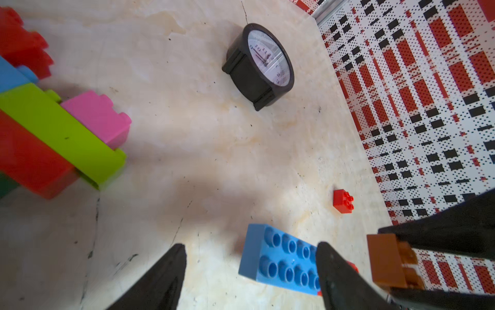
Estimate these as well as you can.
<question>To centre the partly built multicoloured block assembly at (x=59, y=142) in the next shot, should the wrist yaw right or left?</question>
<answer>Left</answer>
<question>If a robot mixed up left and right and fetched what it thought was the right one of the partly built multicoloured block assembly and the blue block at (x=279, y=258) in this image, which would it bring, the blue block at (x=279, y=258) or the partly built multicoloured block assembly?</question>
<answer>The partly built multicoloured block assembly</answer>
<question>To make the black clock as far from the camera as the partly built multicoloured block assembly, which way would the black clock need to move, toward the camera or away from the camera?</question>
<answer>Toward the camera</answer>
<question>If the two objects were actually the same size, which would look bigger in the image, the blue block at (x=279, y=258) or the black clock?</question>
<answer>The blue block</answer>
